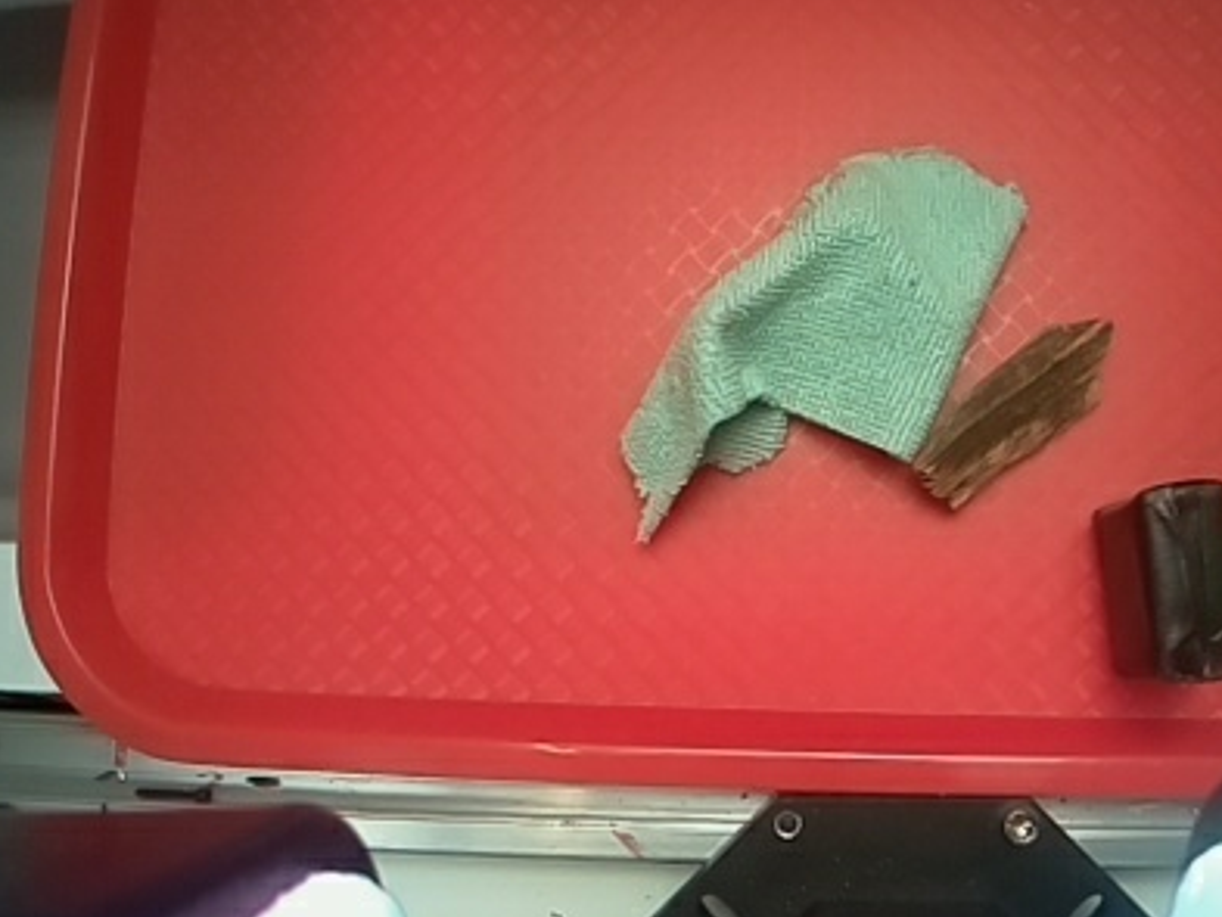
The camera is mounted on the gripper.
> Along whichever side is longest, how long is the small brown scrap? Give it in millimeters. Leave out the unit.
69
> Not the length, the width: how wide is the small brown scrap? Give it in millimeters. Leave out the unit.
26
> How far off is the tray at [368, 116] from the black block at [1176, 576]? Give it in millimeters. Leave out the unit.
264
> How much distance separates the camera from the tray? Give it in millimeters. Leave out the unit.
304
